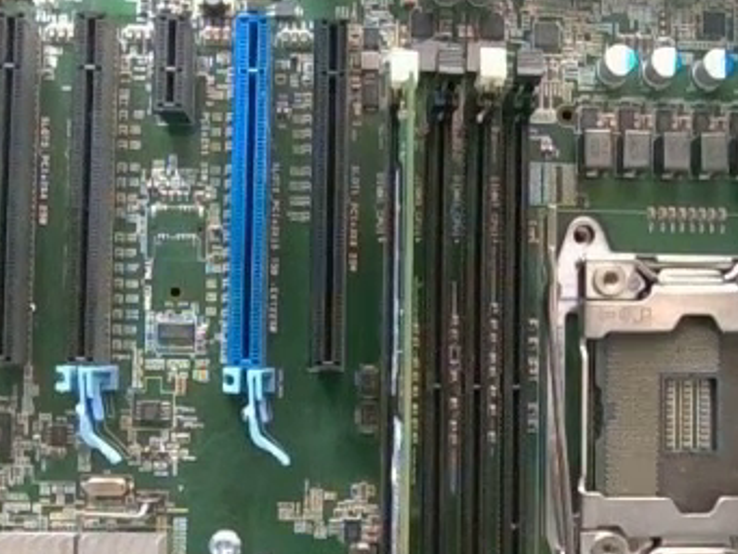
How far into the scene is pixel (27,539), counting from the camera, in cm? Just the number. 20.8
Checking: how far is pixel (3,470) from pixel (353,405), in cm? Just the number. 9.2
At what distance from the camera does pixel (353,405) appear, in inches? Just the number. 8.7
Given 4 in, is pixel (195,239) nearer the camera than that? No.
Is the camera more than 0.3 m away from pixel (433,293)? No.
